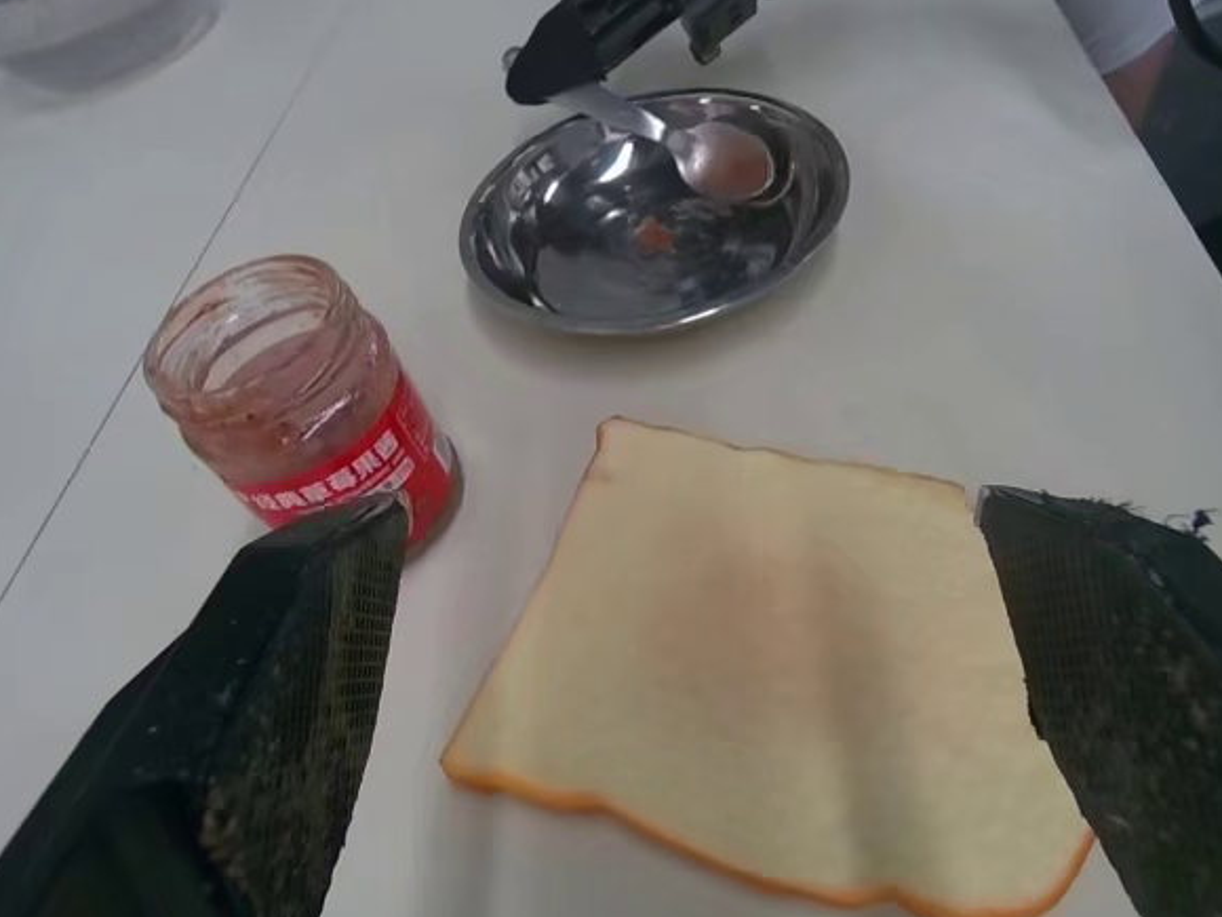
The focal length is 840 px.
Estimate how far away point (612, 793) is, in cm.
18.0
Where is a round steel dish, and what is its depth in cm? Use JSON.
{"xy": [582, 232], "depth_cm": 31.6}
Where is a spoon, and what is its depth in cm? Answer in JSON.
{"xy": [723, 163], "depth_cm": 31.4}
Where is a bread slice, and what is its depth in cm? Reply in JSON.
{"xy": [761, 665], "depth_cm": 19.3}
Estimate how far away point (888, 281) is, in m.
0.27
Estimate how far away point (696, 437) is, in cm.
24.0
